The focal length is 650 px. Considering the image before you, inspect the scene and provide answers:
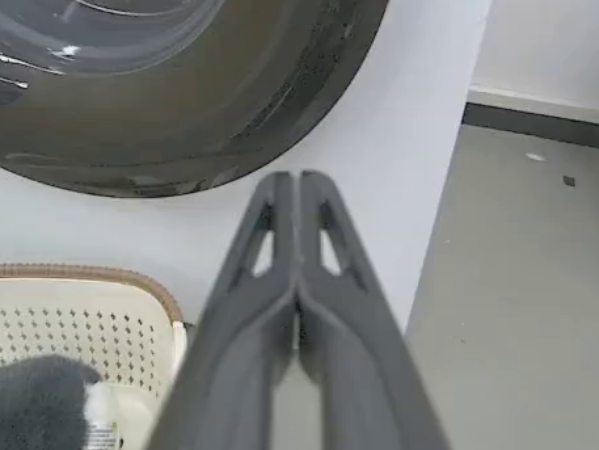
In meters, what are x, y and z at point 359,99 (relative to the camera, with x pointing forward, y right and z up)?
(0.453, 0.044, 0.090)

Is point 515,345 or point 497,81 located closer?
point 515,345

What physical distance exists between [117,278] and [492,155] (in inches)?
24.77

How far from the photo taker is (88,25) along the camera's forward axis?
1.670 feet

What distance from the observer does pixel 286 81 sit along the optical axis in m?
0.417

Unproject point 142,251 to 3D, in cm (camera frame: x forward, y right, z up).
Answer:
(62.5, -15.0, -2.4)

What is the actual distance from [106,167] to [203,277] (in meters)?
0.168

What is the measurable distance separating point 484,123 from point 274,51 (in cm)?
69.6

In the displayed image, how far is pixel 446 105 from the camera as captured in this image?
44.2cm

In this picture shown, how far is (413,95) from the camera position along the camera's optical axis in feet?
1.450

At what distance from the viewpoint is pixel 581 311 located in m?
0.773

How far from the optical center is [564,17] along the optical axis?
880mm

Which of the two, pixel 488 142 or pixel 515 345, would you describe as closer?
pixel 515 345

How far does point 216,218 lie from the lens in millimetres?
571

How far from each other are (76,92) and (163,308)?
0.195m

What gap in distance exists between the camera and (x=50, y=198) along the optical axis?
0.606 metres

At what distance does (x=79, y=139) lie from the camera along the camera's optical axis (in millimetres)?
500

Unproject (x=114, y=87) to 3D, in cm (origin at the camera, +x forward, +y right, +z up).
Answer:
(47.8, -13.9, 10.4)

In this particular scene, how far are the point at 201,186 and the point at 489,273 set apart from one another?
0.453 meters

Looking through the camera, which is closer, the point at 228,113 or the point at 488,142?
the point at 228,113

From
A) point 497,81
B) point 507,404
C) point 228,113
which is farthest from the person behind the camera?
point 497,81

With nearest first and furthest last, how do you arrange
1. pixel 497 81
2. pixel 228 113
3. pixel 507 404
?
pixel 228 113, pixel 507 404, pixel 497 81

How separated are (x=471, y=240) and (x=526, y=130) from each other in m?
0.273
